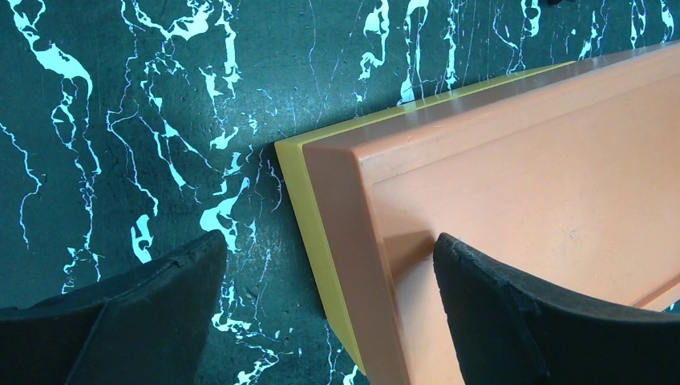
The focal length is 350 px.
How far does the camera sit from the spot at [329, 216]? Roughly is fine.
Approx. 168 mm.
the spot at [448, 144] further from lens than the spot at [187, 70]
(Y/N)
N.
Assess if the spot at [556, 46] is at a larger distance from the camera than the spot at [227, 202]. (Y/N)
Y.
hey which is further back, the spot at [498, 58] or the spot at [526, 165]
The spot at [498, 58].
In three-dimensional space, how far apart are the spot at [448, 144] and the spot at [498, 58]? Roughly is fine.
Approx. 243 mm.
